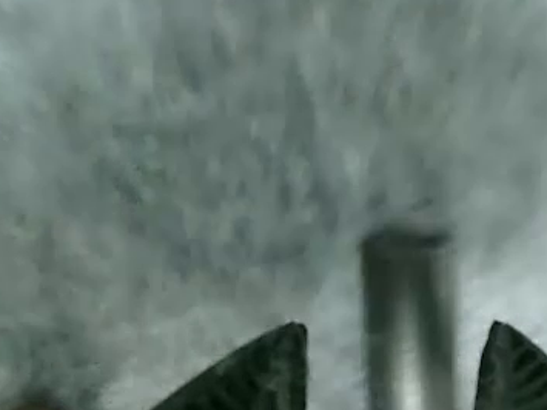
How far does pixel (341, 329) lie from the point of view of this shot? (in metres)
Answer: 0.136m
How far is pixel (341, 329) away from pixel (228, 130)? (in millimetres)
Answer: 44mm
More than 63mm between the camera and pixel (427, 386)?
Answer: yes
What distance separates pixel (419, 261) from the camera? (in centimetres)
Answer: 12.2cm
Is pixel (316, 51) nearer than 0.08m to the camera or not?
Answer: no
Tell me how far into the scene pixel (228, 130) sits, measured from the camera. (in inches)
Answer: 5.1in
